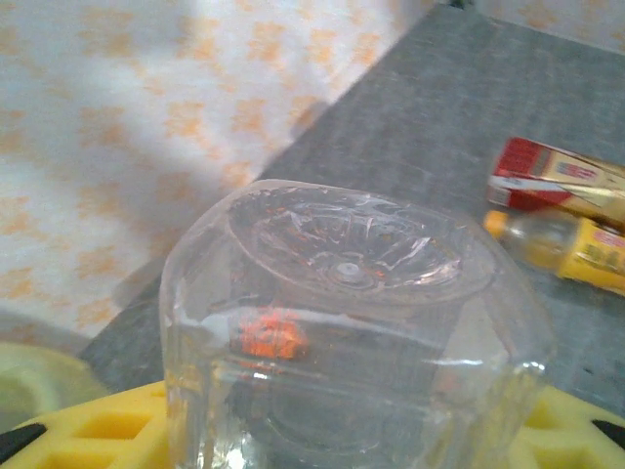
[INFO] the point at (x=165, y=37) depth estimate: 41 centimetres
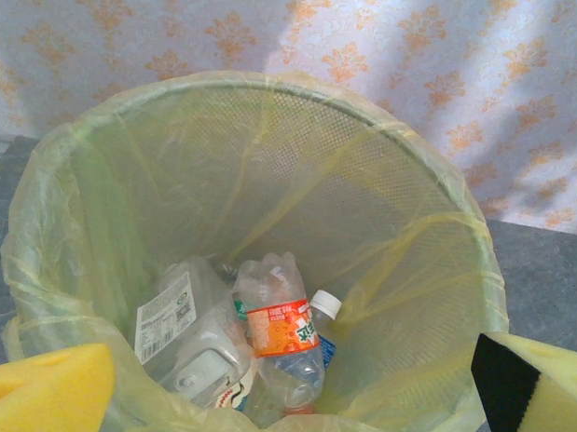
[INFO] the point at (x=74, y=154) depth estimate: 20 centimetres
